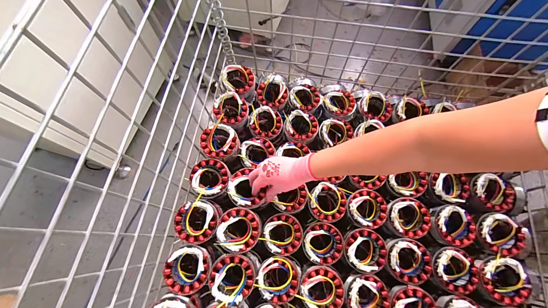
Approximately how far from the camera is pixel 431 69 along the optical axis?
59.5 centimetres

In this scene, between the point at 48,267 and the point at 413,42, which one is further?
the point at 48,267

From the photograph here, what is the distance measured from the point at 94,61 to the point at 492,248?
161.9cm

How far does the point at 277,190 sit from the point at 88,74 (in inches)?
49.88

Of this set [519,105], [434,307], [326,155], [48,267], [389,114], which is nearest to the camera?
[519,105]

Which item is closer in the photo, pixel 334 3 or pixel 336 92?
pixel 334 3

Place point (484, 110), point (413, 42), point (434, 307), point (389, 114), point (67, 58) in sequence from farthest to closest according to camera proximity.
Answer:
point (67, 58) → point (389, 114) → point (413, 42) → point (434, 307) → point (484, 110)

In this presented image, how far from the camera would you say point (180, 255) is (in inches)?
18.15

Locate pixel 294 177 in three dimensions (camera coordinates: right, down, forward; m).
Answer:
(0.038, 0.045, 0.450)

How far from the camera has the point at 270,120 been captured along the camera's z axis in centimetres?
67.9

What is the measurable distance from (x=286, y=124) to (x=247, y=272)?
1.141 feet

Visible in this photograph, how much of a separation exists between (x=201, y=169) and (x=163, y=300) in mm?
255

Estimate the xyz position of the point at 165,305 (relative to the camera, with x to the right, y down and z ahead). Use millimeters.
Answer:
(-191, 265, 417)

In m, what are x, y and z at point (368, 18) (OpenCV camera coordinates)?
(0.197, -0.283, 0.497)

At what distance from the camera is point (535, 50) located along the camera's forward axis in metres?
0.50

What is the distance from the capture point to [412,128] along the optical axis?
0.30 metres

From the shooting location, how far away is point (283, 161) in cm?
48.0

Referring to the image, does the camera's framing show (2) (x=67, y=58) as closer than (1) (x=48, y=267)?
No

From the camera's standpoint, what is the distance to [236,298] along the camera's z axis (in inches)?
17.54

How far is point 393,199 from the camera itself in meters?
0.57

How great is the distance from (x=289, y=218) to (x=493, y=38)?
1.857 ft

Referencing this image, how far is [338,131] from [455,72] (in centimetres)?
31.8

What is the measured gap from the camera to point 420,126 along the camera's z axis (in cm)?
29.5
